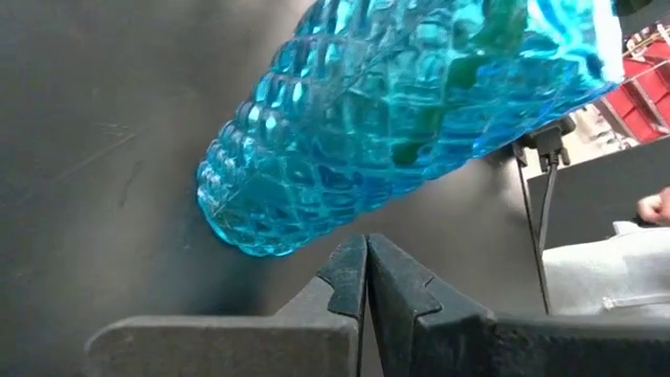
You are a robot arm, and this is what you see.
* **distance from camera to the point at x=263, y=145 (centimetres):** 8
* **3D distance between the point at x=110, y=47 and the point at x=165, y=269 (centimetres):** 9
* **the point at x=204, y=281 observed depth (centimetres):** 12
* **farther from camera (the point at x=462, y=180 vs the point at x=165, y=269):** point at x=462, y=180
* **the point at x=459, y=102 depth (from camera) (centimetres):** 5
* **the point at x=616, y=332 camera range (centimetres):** 3
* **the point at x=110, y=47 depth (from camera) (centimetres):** 13
